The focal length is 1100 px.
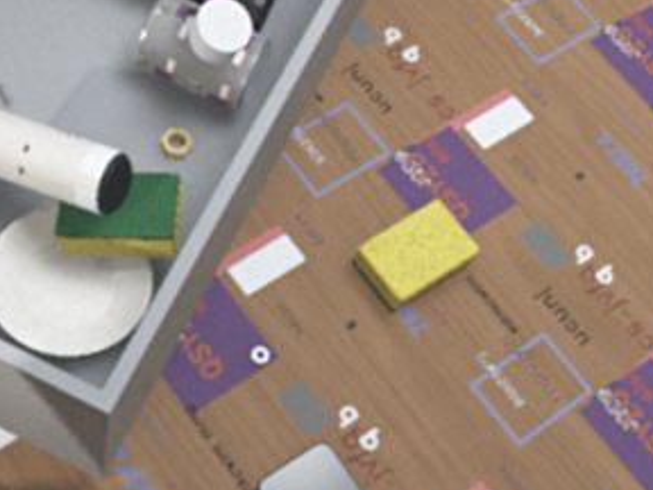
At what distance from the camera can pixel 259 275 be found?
3.248 ft

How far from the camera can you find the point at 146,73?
3.477 ft

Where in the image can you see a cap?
(218, 30)

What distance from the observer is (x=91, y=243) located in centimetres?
91.1

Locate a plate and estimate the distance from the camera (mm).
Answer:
[62, 289], 935 mm

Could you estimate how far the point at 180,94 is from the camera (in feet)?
3.47

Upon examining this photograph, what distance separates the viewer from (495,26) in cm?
118.0
